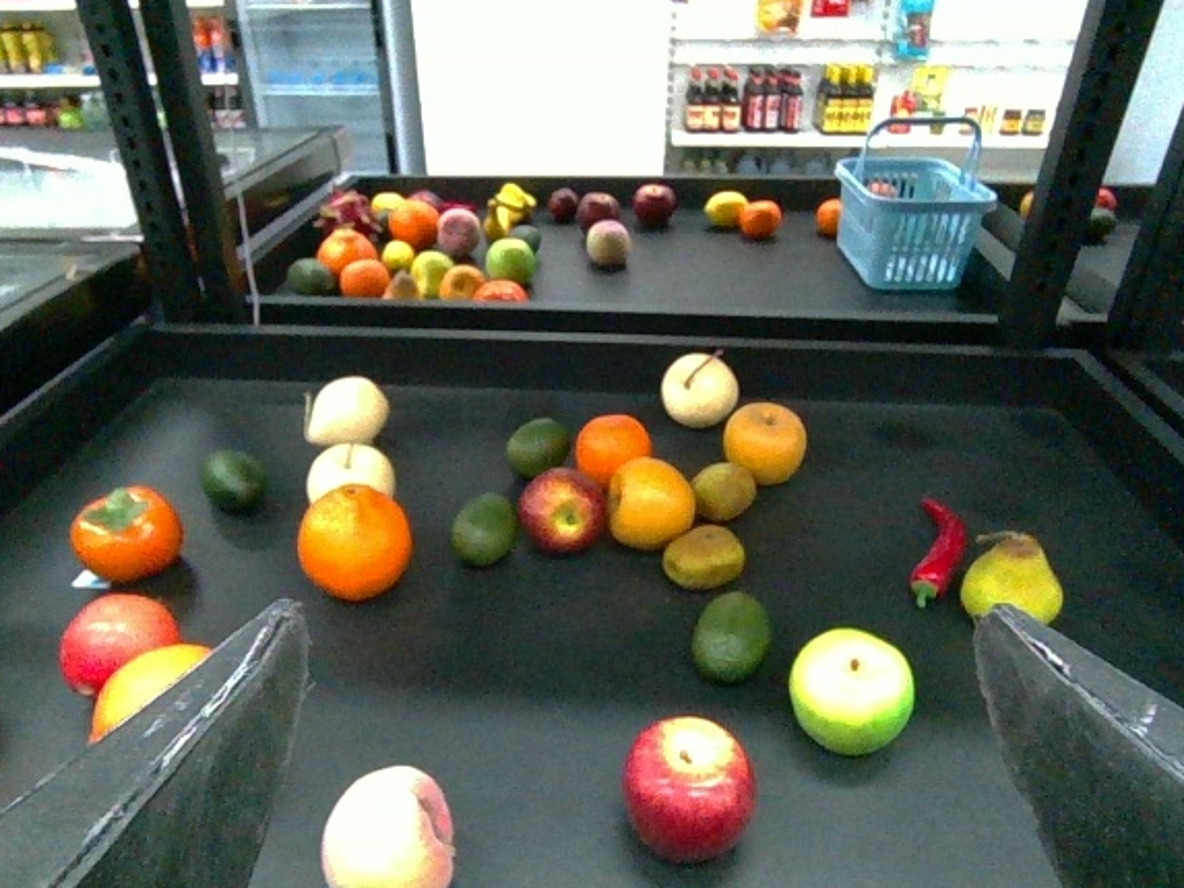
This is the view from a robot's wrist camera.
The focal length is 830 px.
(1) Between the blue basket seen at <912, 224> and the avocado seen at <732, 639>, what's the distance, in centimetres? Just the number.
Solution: 96.6
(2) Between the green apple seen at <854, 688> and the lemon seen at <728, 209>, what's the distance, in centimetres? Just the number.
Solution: 129.3
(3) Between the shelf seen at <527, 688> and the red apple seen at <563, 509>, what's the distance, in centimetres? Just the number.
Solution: 17.5
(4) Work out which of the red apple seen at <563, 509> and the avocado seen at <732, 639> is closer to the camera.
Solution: avocado
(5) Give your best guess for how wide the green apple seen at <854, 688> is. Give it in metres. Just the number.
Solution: 0.085
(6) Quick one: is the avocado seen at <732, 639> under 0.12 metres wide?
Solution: yes
